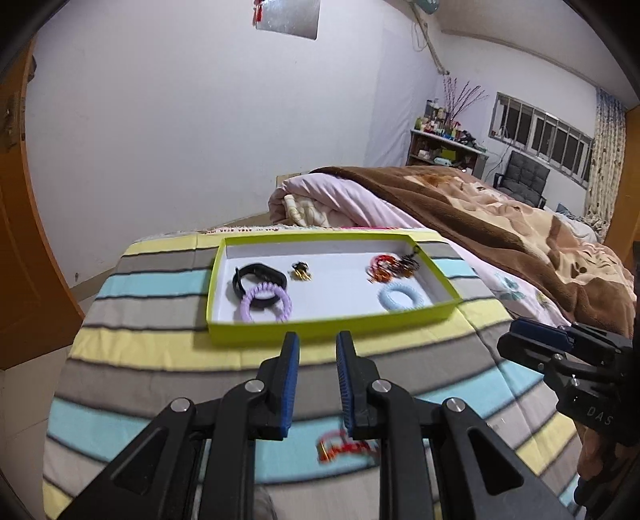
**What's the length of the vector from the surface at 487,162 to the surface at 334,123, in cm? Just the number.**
166

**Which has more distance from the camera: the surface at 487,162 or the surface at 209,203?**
surface at 487,162

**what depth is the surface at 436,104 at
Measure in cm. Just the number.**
188

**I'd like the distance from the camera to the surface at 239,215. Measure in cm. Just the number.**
132

